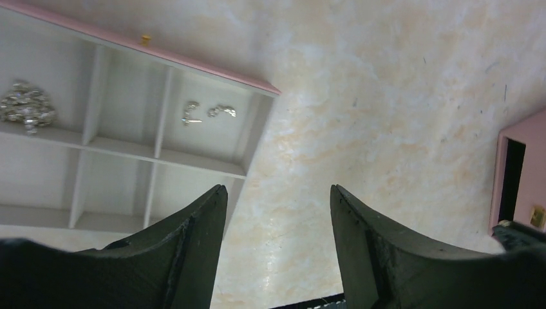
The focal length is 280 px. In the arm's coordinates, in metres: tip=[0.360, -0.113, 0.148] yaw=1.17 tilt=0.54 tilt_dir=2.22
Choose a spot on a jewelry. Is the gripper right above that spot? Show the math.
Jewelry: at (25, 107)
Going straight down, the gripper lands at: (237, 122)
Error right in the picture ≈ -0.155 m
Error up in the picture ≈ 0.029 m
Picture right, in the arm's axes = (cos(yaw), sin(yaw)) = (cos(1.17), sin(1.17)) = (0.390, 0.921)
Picture up, in the arm's axes = (-sin(yaw), cos(yaw)) = (-0.921, 0.390)
Move = error right × picture right + error up × picture up = -0.155 × (0.390, 0.921) + 0.029 × (-0.921, 0.390) = (-0.087, -0.131) m
Target = tip + move = (0.360, -0.113) + (-0.087, -0.131) = (0.273, -0.244) m
Distance to move = √((-0.087)² + (-0.131)²) = 0.157 m
Lined up (within 0.02 m)? 0.157 ≥ 0.02, so no
